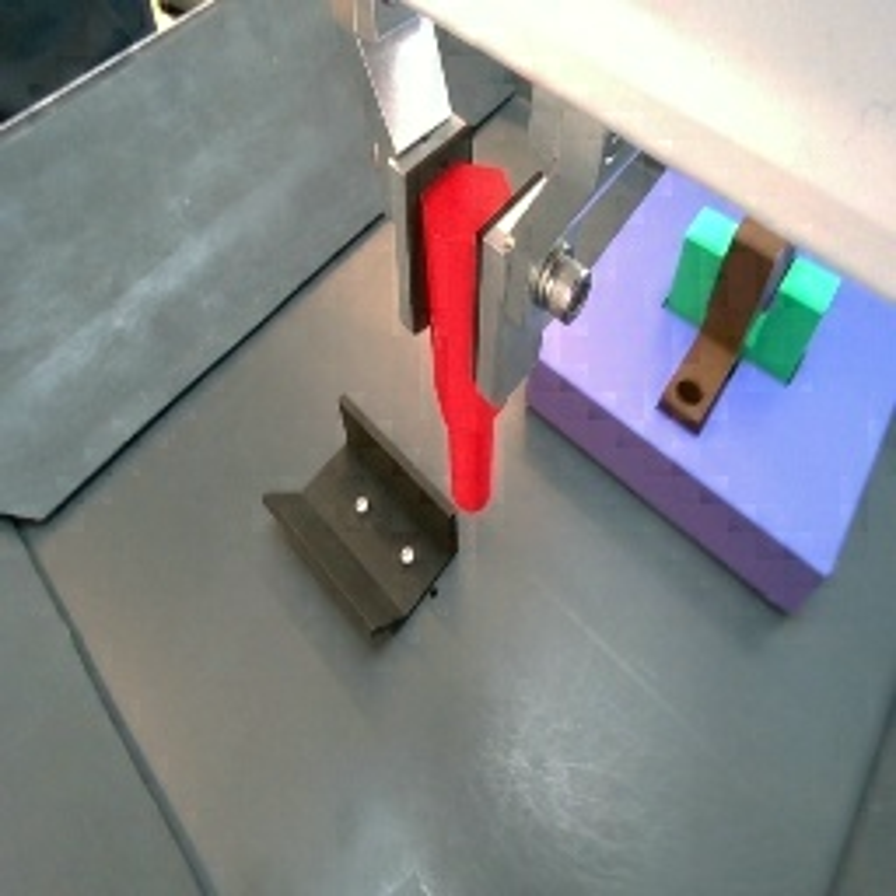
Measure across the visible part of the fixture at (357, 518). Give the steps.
True size ≈ 12.0 cm
Endpoints: (315, 476), (429, 590)
Size in pixels = √((429 - 315)² + (590 - 476)²) = 161 px
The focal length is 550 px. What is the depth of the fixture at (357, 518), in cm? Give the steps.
Depth = focal length · true size / size in pixels = 550 · 12.0 / 161 = 41.0 cm
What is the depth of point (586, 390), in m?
0.413
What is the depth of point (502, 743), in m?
0.358
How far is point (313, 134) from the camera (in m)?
0.558
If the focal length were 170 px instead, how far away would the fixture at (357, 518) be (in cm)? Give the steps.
Depth = focal length · true size / size in pixels = 170 · 12.0 / 161 = 12.7 cm
